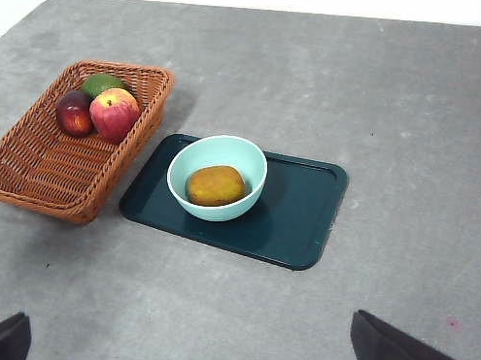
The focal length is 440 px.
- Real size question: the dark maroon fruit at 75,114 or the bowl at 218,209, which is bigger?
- The bowl.
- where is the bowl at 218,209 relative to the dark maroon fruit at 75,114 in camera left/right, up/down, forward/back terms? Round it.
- Right by 20 cm; down by 14 cm; back by 15 cm.
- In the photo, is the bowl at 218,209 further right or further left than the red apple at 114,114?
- Right.
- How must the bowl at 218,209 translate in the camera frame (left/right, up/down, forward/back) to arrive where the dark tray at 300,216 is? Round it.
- Right by 10 cm; down by 1 cm; forward by 3 cm.
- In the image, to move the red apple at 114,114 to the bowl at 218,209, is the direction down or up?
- Down.
